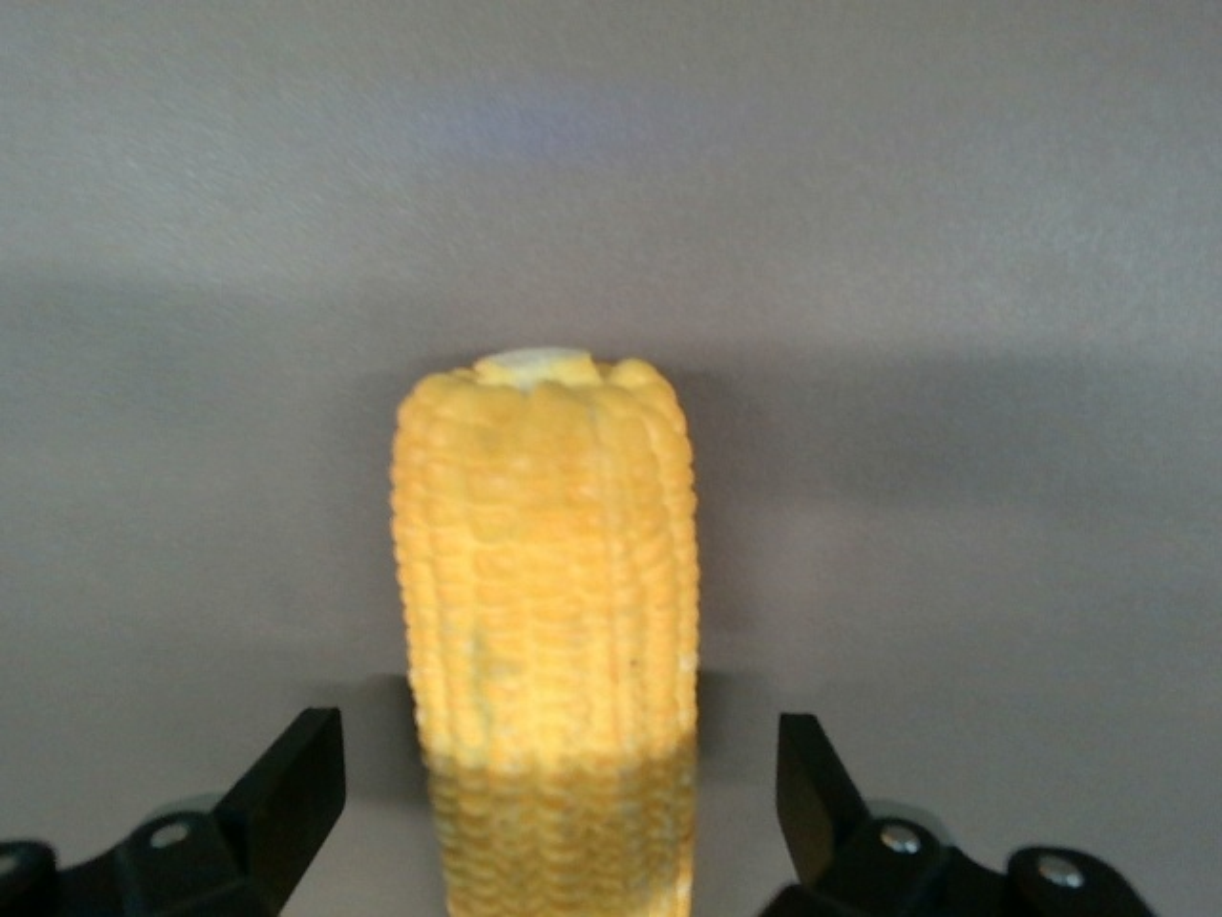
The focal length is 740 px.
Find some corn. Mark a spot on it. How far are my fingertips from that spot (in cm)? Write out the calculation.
Where the fingertips would meet: at (567, 730), depth: about 16.4 cm
Corn: at (545, 497), depth: about 10.7 cm
Ahead = object depth - fingertip depth = 10.7 - 16.4 = -5.7 cm
Right of the fingertips: about 0.1 cm
Down from the fingertips: about -5.5 cm
Total distance = sqrt(ahead^2 + right^2 + down^2) = sqrt((-5.7)^2 + 0.1^2 + (-5.5)^2) = 7.9 cm
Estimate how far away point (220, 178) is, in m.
0.138
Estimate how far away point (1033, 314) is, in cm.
14.2
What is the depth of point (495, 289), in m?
0.142
